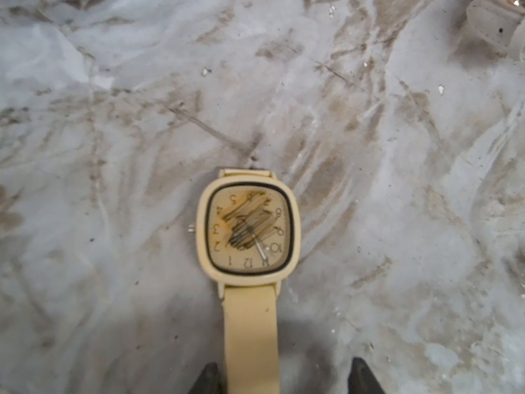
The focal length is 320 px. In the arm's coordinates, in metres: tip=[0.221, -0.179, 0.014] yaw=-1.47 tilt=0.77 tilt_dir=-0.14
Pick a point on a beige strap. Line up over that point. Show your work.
Beige strap: at (252, 346)
Where the gripper would land: (279, 378)
Gap right in the picture ≈ -0.010 m
Gap up in the picture ≈ 0.010 m
Picture right, in the arm's axes = (cos(yaw), sin(yaw)) = (cos(-1.47), sin(-1.47)) = (0.101, -0.995)
Picture up, in the arm's axes = (-sin(yaw), cos(yaw)) = (0.995, 0.101)
Move = gap right * picture right + gap up * picture up = -0.010 * (0.101, -0.995) + 0.010 * (0.995, 0.101) = (0.009, 0.011) m
Target = tip + move = (0.221, -0.179) + (0.009, 0.011) = (0.230, -0.168) m
Length of the move = sqrt(0.009^2 + 0.011^2) = 0.014 m
Already lined up (within 0.02 m)? 0.014 < 0.02, so yes
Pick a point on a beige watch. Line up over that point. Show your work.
Beige watch: at (247, 228)
Where the gripper would land: (279, 378)
Gap right in the picture ≈ -0.011 m
Gap up in the picture ≈ 0.041 m
Picture right, in the arm's axes = (cos(yaw), sin(yaw)) = (cos(-1.47), sin(-1.47)) = (0.101, -0.995)
Picture up, in the arm's axes = (-sin(yaw), cos(yaw)) = (0.995, 0.101)
Move = gap right * picture right + gap up * picture up = -0.011 * (0.101, -0.995) + 0.041 * (0.995, 0.101) = (0.040, 0.015) m
Target = tip + move = (0.221, -0.179) + (0.040, 0.015) = (0.261, -0.164) m
Length of the move = sqrt(0.040^2 + 0.015^2) = 0.043 m
Already lined up (within 0.02 m)? 0.043 >= 0.02, so no
